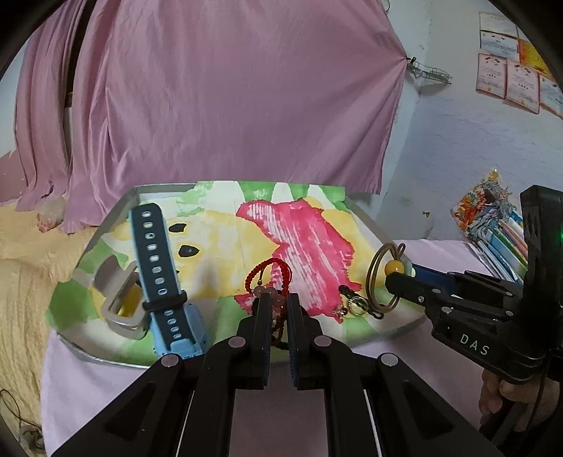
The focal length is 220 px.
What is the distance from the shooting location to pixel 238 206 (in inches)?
11.71

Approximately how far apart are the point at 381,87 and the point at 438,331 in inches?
45.95

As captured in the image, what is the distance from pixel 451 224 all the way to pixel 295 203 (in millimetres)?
1040

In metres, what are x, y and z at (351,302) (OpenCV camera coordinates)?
(0.074, 0.059, 0.205)

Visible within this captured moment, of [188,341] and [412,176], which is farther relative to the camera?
[412,176]

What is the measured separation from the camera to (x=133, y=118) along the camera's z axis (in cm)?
57.3

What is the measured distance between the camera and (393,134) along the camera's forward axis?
1.050m

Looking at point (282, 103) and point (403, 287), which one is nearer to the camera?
point (403, 287)

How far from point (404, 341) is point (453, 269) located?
237mm

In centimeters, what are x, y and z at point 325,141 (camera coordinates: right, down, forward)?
(22.0, -48.3, 91.2)

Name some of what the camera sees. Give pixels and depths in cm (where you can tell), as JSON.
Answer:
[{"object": "pink cloth", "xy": [88, 404]}, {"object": "black clasp", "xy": [355, 302], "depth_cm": 20.6}, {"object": "silver tray", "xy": [106, 359]}, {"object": "blue watch", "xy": [162, 281], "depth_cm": 9.7}, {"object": "yellow blanket", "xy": [21, 274]}, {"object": "hair tie", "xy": [371, 281]}]

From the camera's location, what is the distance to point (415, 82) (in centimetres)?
84.3

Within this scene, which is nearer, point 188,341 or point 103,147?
point 188,341

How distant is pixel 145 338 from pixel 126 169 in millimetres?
728

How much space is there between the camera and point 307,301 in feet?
0.650

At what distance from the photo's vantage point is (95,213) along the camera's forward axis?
0.522 m

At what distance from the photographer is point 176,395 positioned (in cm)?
5.0

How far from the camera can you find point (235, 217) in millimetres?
286
